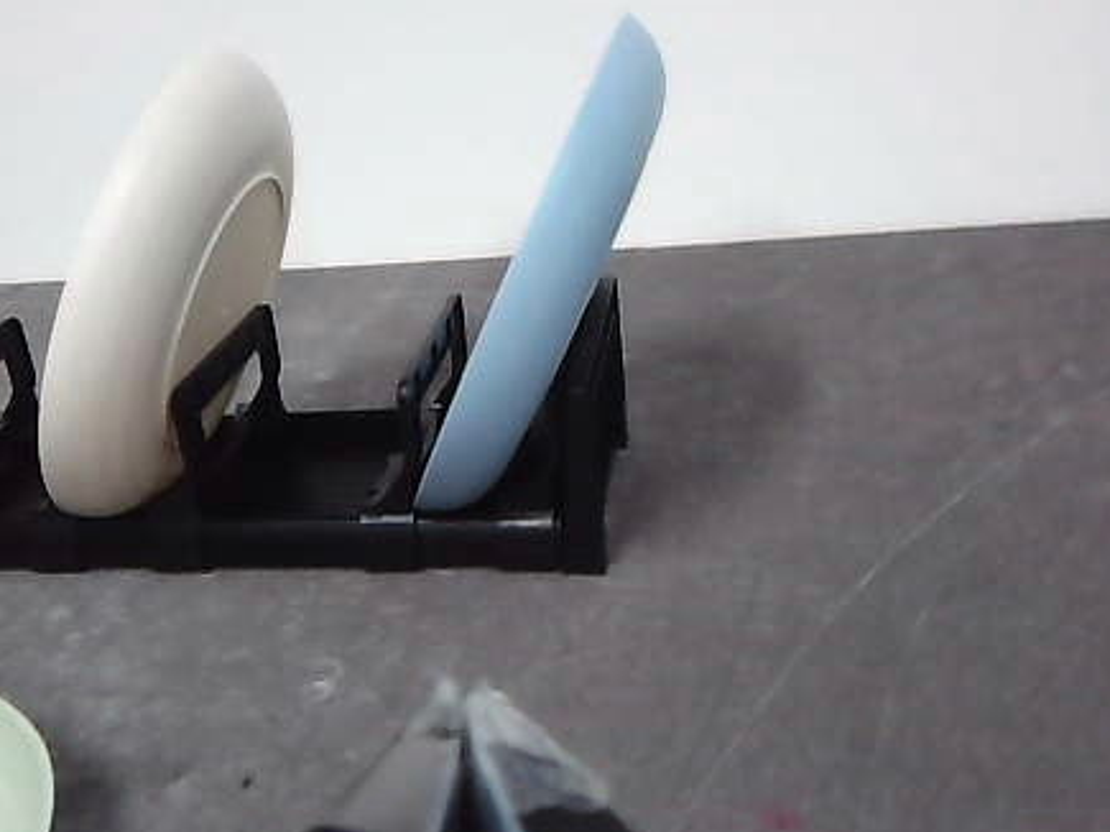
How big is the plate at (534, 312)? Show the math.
True size ≈ 17.5 cm
Opposite edges: (446, 509), (655, 47)
Apparent size = √((655 − 446)² + (509 − 47)²) = 507 px
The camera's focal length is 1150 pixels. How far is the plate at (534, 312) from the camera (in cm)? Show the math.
Distance from the camera = focal length × true size / apparent size = 1150 × 17.5 / 507 = 39.7 cm
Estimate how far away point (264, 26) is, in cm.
74.2
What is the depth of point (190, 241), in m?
0.404
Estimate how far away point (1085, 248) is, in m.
0.656
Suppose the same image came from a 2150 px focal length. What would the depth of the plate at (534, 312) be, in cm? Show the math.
Distance from the camera = focal length × true size / apparent size = 2150 × 17.5 / 507 = 74.2 cm
